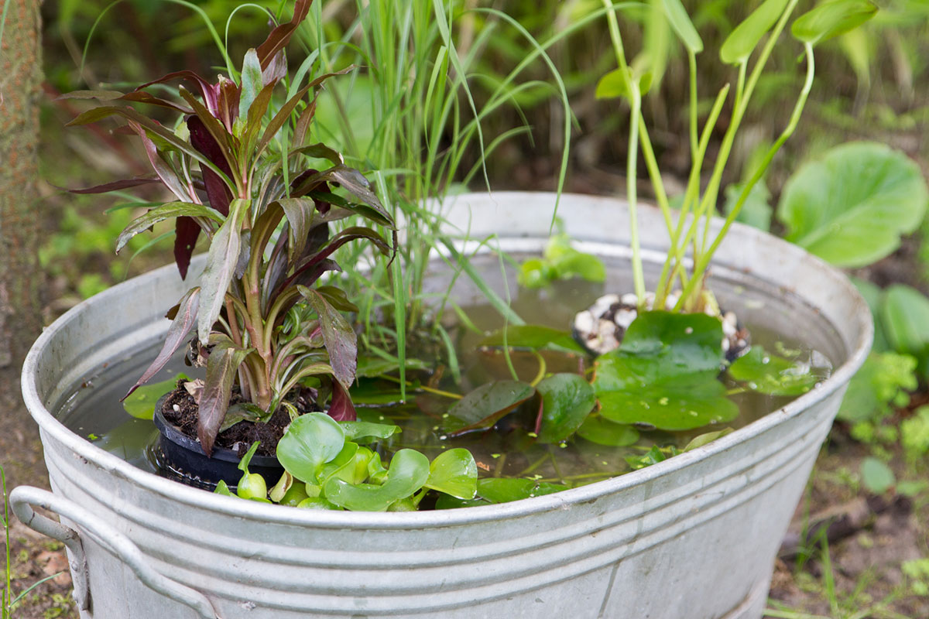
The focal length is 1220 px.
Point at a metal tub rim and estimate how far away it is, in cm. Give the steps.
Location: (437, 517)
Endpoints: (47, 432), (847, 381)
Span in the image = √((847 − 47)² + (432 − 381)²) = 802 px
Physical span ≈ 59.0 cm
Distance = focal length × physical span ÷ span in the image = 1220 × 59.0 ÷ 802 = 89.8 cm
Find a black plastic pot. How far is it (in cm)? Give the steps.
Location: (200, 465)
Endpoints: (158, 443), (275, 483)
Span in the image = √((275 − 158)² + (483 − 443)²) = 124 px
Physical span ≈ 10.3 cm
Distance = focal length × physical span ÷ span in the image = 1220 × 10.3 ÷ 124 = 101.3 cm
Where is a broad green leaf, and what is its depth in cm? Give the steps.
Location: (221, 268)
Endpoints: (200, 341), (240, 200)
Span in the image = √((240 − 200)² + (341 − 200)²) = 147 px
Physical span ≈ 10.8 cm
Distance = focal length × physical span ÷ span in the image = 1220 × 10.8 ÷ 147 = 89.6 cm
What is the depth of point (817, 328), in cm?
137.5
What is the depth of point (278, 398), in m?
1.029
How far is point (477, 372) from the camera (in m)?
1.272
